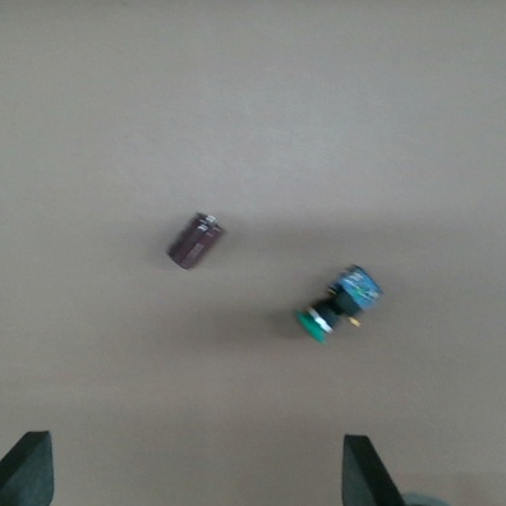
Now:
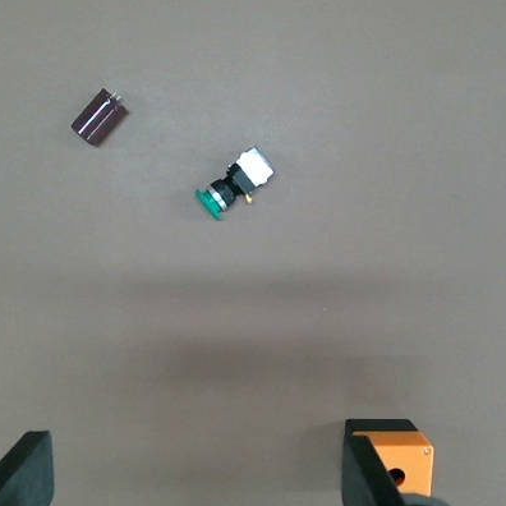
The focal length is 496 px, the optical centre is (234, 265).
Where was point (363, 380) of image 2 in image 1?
[475, 500]
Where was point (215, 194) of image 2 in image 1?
[318, 318]
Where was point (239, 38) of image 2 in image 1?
[340, 151]
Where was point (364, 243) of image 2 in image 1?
[477, 360]
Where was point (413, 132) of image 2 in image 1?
out of view
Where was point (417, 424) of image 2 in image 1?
out of view
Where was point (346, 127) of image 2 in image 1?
[458, 239]
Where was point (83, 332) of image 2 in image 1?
[179, 452]
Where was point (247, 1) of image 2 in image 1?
[348, 112]
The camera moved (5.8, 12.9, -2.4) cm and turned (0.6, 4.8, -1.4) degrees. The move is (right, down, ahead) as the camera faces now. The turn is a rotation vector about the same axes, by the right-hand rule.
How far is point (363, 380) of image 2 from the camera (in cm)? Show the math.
In image 1: (475, 500)
Lens distortion: small
Corrected for the turn = (475, 500) rotated by (-0.6, -4.8, 1.4) degrees = (421, 503)
Disparity in y = 503 − 380 = 123 px
Pixels from centre = 503 − 265 = 238 px
Depth = (focal length × move down − pixels from centre × move ahead) / disparity = (496 × 12.9 − 238 × (-2.4)) / 123 = (6398.4 − (-571.2)) / 123 = 6969.6 / 123 = 56.7 cm
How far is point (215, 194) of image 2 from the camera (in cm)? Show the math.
In image 1: (318, 318)
Lens distortion: small
Corrected for the turn = (318, 318) rotated by (-0.6, -4.8, 1.4) degrees = (274, 324)
Disparity in y = 324 − 194 = 130 px
Pixels from centre = 324 − 265 = 59 px
Depth = (focal length × move down − pixels from centre × move ahead) / disparity = (496 × 12.9 − 59 × (-2.4)) / 130 = (6398.4 − (-141.6)) / 130 = 6540 / 130 = 50.3 cm
